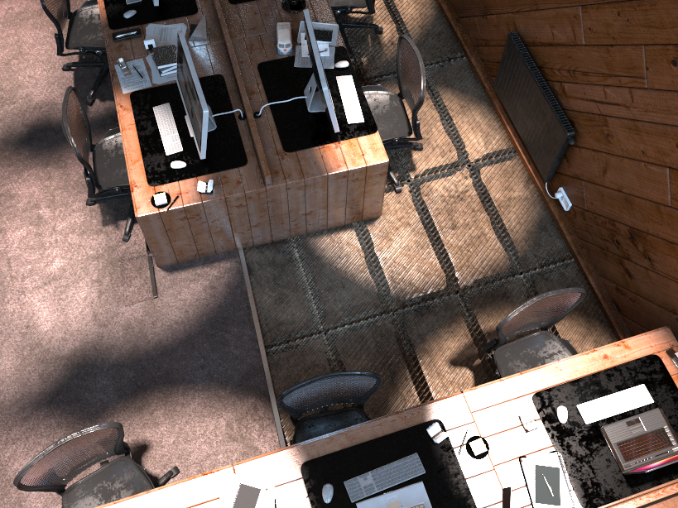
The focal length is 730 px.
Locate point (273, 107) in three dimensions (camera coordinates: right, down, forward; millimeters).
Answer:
(-467, -1049, 5235)

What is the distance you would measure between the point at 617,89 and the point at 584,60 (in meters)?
0.38

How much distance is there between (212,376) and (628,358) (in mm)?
2696

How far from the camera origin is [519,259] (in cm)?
555

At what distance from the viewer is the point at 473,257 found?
5536mm

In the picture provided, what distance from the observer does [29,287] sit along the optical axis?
17.5ft

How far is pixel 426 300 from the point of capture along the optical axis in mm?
5373

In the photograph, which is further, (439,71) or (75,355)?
(439,71)

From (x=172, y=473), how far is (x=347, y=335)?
4.89 ft

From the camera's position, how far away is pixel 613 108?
4645 millimetres

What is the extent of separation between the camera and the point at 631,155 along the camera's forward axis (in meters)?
4.59

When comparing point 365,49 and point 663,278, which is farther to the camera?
point 365,49

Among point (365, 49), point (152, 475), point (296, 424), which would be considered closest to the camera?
point (296, 424)

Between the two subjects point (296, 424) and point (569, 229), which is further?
point (569, 229)

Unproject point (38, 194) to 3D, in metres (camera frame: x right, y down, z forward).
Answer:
(-2.34, -0.47, 5.72)

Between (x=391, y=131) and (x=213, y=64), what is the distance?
141 centimetres

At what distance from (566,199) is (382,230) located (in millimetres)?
1403

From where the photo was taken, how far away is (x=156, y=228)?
16.3ft

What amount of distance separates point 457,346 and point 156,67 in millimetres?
2987

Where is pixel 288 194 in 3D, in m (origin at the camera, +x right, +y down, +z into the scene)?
(-0.35, -0.41, 5.05)

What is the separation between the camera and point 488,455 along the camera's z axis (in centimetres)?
411

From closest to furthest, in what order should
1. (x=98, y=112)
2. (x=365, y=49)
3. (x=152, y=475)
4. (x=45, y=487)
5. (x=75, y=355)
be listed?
1. (x=45, y=487)
2. (x=152, y=475)
3. (x=75, y=355)
4. (x=98, y=112)
5. (x=365, y=49)

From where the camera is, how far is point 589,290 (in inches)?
214
